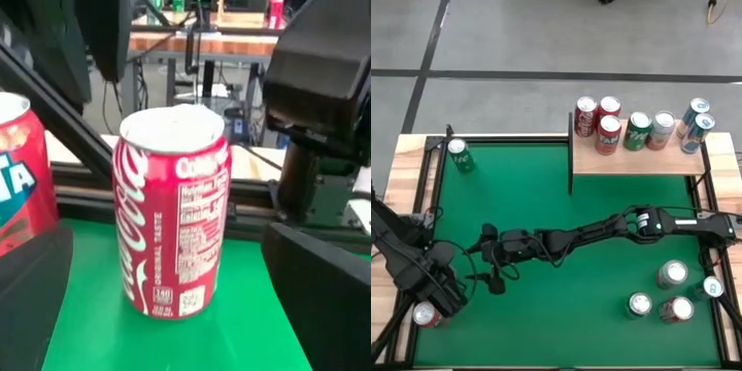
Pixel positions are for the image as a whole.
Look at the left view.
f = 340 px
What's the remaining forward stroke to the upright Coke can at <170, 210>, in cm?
5.4 centimetres.
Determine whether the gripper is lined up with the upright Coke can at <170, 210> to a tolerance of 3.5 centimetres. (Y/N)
Y.
